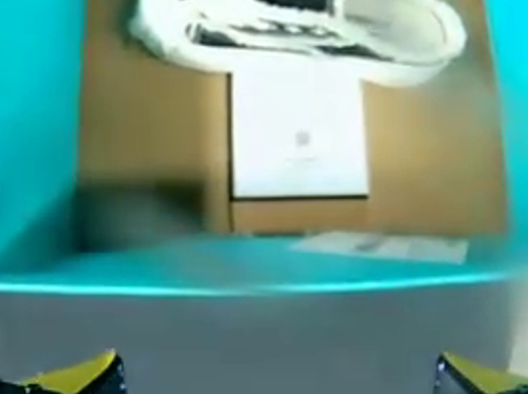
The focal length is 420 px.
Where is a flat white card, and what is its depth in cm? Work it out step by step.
Pixel: (299, 132)
Edge pixels: (232, 132), (365, 132)
Apparent size = 365 - 232 = 133 px
Real size ≈ 11.2 cm
Distance = focal length × real size / apparent size = 420 × 11.2 / 133 = 35.4 cm
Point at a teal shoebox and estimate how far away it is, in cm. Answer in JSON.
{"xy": [14, 102], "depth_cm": 23.4}
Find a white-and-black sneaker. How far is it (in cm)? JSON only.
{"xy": [303, 0], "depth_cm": 29.1}
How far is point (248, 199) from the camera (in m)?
0.346
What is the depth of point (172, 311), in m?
0.348
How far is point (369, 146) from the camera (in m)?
0.346
